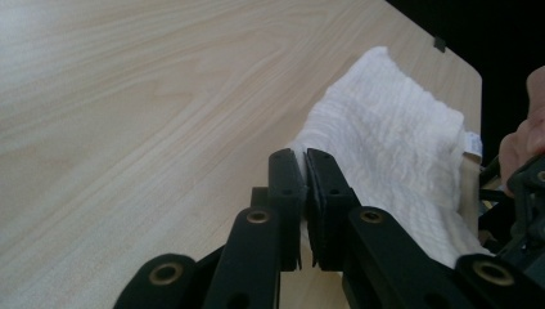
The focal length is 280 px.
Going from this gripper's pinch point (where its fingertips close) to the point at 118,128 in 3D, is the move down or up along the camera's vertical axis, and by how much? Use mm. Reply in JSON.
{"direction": "up", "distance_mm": 22}

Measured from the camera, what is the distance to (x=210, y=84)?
20.1 centimetres

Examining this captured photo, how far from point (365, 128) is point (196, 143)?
0.426 ft

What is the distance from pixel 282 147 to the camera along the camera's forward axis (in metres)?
0.196

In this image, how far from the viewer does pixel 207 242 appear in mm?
142

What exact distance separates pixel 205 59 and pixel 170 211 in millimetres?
124

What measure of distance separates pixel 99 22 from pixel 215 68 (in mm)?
84

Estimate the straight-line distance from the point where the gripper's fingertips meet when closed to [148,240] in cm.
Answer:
7.8

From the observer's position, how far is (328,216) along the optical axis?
0.076 m

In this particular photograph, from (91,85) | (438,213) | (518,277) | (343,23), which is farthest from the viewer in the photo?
(343,23)

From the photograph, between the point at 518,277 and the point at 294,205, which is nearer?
the point at 518,277

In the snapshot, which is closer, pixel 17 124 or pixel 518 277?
pixel 518 277

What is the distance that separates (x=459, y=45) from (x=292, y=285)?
528 mm

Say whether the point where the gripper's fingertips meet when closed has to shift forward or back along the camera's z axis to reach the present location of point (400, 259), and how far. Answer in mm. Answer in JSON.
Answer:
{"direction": "back", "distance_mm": 58}

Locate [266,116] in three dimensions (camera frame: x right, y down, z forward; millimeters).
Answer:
(-4, -28, 206)

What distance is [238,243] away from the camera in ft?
0.202

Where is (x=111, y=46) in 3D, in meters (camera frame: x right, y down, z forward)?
(-0.108, -0.072, 0.184)

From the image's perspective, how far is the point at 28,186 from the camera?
0.407 ft

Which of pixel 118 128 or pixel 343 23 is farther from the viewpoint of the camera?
pixel 343 23

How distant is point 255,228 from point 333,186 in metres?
0.028

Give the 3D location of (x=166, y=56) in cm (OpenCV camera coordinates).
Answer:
(-7.6, -7.1, 20.0)

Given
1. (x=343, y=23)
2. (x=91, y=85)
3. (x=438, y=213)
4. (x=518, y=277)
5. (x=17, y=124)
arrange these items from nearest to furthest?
(x=518, y=277) → (x=17, y=124) → (x=91, y=85) → (x=438, y=213) → (x=343, y=23)

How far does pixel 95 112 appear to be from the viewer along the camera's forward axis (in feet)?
0.509

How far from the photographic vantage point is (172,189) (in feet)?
0.490

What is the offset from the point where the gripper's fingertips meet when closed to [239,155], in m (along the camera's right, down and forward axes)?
(-0.031, -0.007, 0.065)

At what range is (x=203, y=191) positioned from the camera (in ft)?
0.511

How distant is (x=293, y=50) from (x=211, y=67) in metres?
0.095
